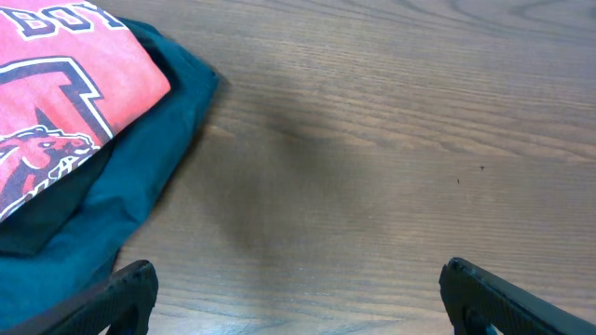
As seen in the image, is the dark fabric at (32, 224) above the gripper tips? Yes
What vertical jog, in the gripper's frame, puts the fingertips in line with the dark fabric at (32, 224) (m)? Down 0.056 metres
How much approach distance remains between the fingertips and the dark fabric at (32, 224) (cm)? Approximately 9.9 centimetres
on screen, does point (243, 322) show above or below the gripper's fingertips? Below
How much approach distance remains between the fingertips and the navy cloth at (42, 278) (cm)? Approximately 8.1 centimetres
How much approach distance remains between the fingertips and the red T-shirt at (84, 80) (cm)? Approximately 12.7 centimetres
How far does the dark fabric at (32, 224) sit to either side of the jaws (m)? Left 0.187 metres
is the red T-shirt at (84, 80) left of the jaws Yes
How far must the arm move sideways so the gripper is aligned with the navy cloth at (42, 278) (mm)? Left 178 millimetres
